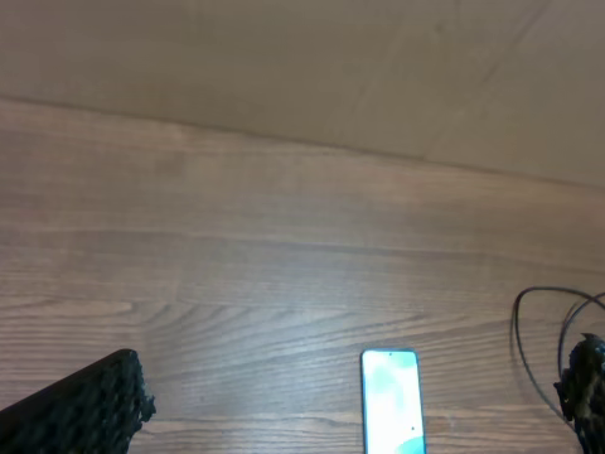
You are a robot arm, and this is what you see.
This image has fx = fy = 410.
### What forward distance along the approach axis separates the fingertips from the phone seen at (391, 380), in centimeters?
30.6 cm

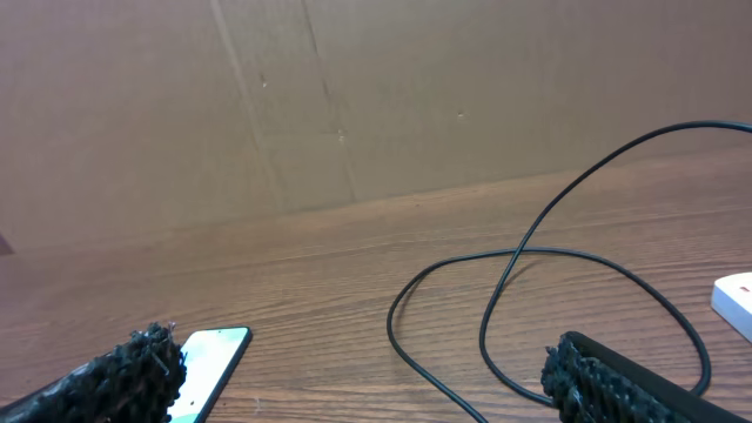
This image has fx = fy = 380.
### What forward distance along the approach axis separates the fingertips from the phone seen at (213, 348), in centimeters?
22.1 cm

